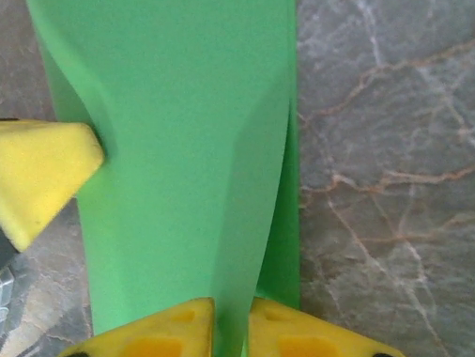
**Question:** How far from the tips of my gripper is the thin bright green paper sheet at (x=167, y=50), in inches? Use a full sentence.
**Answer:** The straight-line distance between the gripper tips and the thin bright green paper sheet at (x=167, y=50) is 2.7 inches.

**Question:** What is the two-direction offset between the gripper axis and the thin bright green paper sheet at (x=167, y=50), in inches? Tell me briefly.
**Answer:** Shift 0.6 inches to the left and 2.4 inches up.

